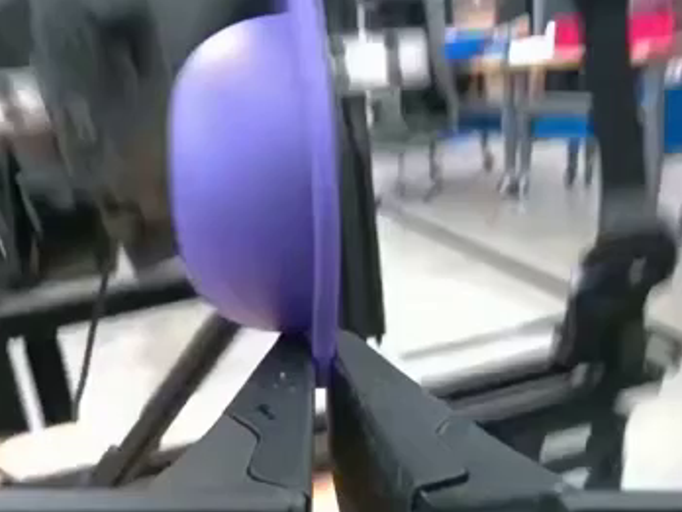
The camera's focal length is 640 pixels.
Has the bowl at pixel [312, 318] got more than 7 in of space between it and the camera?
nope
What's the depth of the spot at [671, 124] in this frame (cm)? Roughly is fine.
374
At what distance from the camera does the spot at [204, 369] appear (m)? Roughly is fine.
0.45
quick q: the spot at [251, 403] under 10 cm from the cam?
yep
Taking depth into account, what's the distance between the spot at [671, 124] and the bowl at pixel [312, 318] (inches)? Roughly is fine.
162
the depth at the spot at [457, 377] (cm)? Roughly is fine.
61
